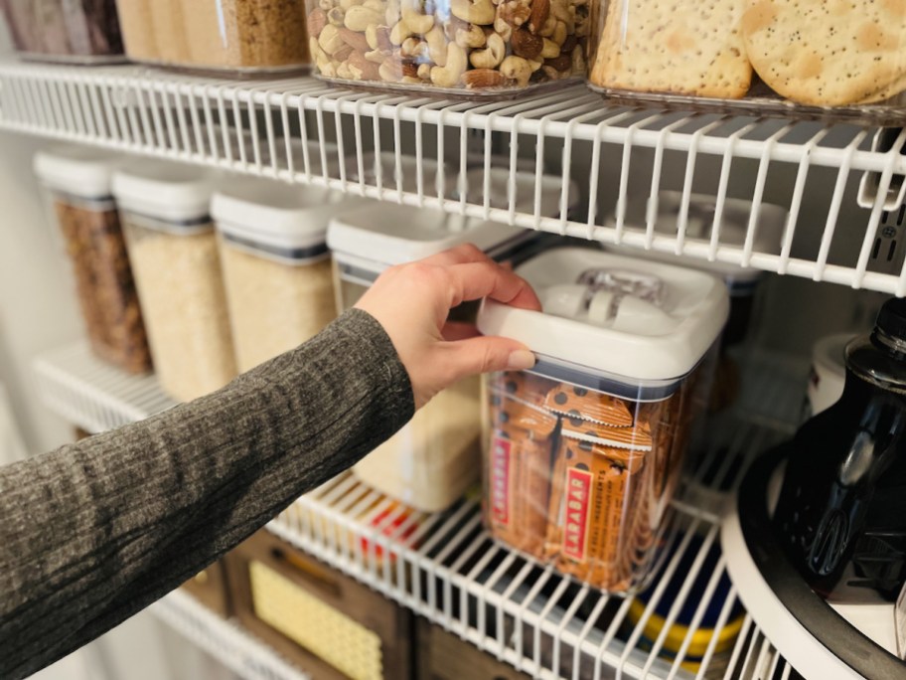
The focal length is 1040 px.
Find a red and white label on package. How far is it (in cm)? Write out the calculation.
Pixel: (576, 513)
Opposite edges: (573, 559), (578, 469)
Size in the image = sqrt((578 - 573)**2 + (559 - 469)**2) = 90 px
Real size ~ 5.3 cm
Depth = focal length * real size / size in the image = 1040 * 5.3 / 90 = 61.2 cm
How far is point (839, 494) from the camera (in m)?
0.548
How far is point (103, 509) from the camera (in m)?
0.498
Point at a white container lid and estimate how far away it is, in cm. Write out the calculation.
Pixel: (621, 339)
Opposite edges: (480, 313), (722, 327)
Size in the image = sqrt((722 - 480)**2 + (327 - 313)**2) = 242 px
Real size ~ 13.8 cm
Depth = focal length * real size / size in the image = 1040 * 13.8 / 242 = 59.3 cm
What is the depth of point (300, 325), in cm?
70.8
